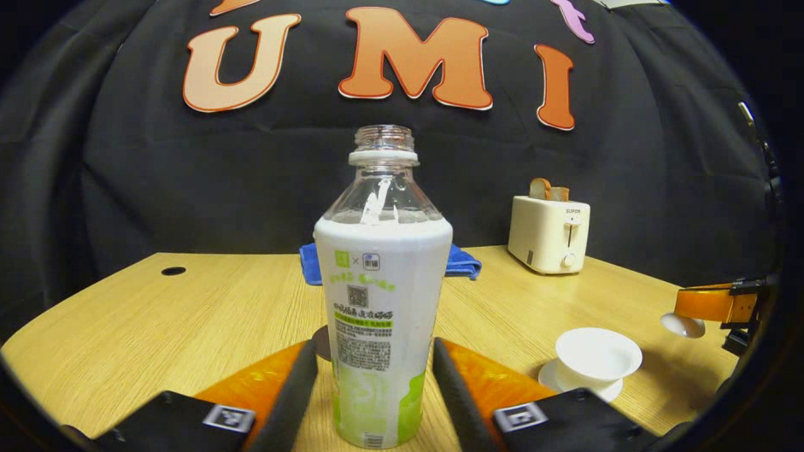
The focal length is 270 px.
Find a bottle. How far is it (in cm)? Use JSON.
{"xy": [382, 235], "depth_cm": 9.6}
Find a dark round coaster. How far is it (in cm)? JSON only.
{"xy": [321, 337], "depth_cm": 30.2}
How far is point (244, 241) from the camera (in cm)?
57.5
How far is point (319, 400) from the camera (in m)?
0.191
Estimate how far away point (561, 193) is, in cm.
49.1
